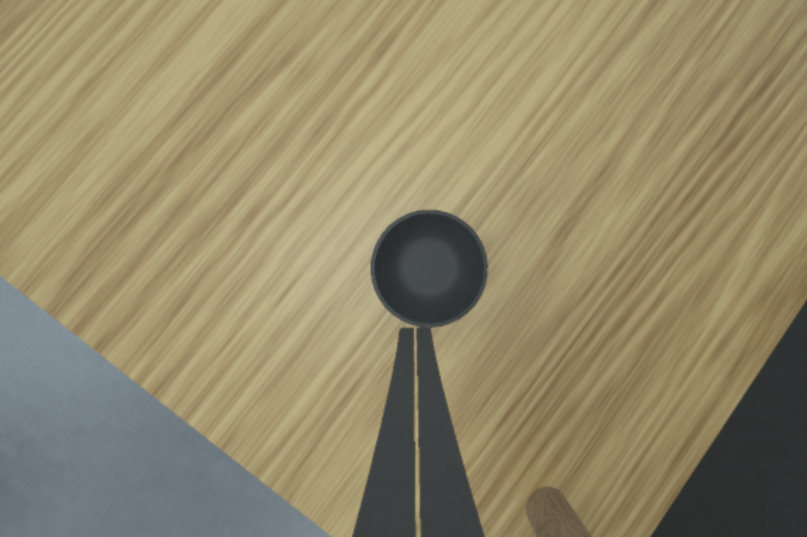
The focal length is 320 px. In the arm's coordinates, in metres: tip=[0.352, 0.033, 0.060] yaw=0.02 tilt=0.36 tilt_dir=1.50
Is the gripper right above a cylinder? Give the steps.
Cylinder: at (563, 534)
Going straight down, the gripper lands at: (409, 294)
Error right in the image: about 0.097 m
Error up in the image: about -0.152 m
Image right, in the arm's axes = (cos(yaw), sin(yaw)) = (cos(0.02), sin(0.02)) = (1.000, 0.020)
Image up, in the arm's axes = (-sin(yaw), cos(yaw)) = (-0.020, 1.000)
Move = error right * image right + error up * image up = 0.097 * (1.000, 0.020) + (-0.152) * (-0.020, 1.000) = (0.100, -0.150) m
New position = tip + move = (0.352, 0.033) + (0.100, -0.150) = (0.452, -0.117) m
Length of the move = sqrt(0.100^2 + (-0.150)^2) = 0.180 m
Lined up (within 0.02 m)? 0.180 >= 0.02, so no
